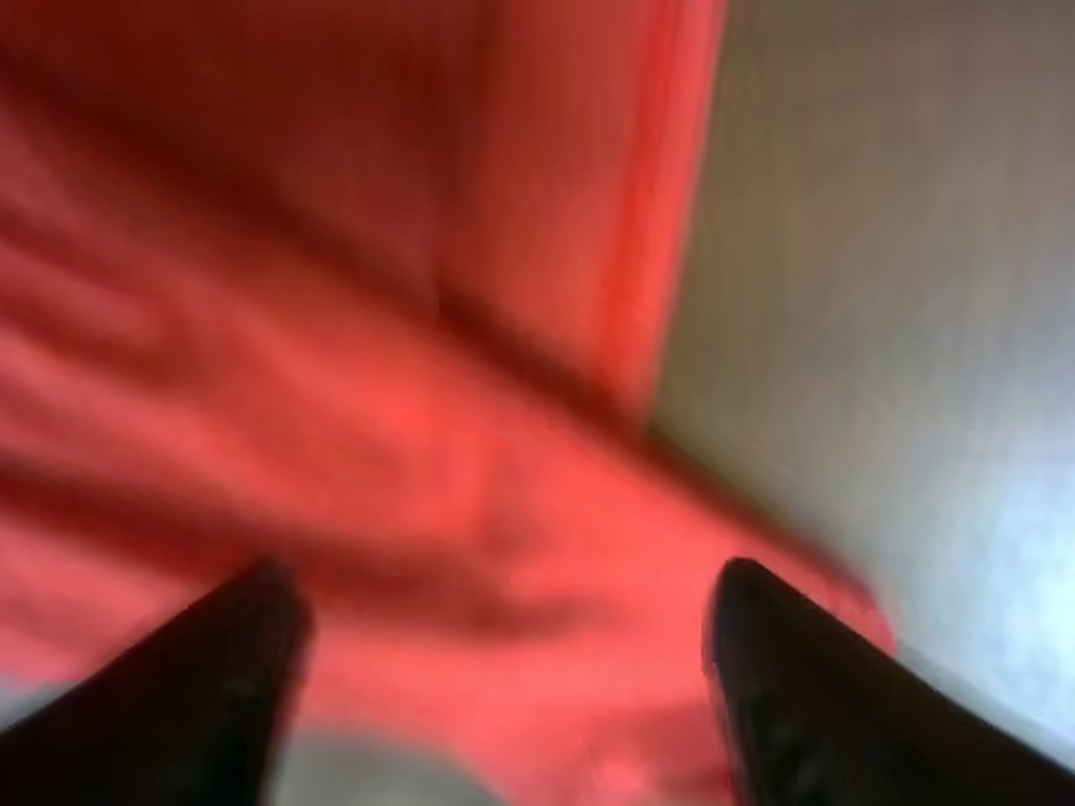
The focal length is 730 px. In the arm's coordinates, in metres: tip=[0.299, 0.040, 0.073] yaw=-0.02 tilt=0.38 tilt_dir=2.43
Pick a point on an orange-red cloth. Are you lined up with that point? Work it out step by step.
Orange-red cloth: pixel (160, 209)
Going straight down, the gripper lands at: (609, 480)
Offset right in the image ≈ -0.117 m
Offset up in the image ≈ 0.065 m
Image right, in the arm's axes = (cos(yaw), sin(yaw)) = (cos(-0.02), sin(-0.02)) = (1.000, -0.020)
Image up, in the arm's axes = (-sin(yaw), cos(yaw)) = (0.020, 1.000)
Move = offset right × image right + offset up × image up = -0.117 × (1.000, -0.020) + 0.065 × (0.020, 1.000) = (-0.116, 0.067) m
Target = tip + move = (0.299, 0.040) + (-0.116, 0.067) = (0.183, 0.107) m
Length of the move = √((-0.116)² + 0.067²) = 0.134 m
Lined up (within 0.02 m)? 0.134 ≥ 0.02, so no
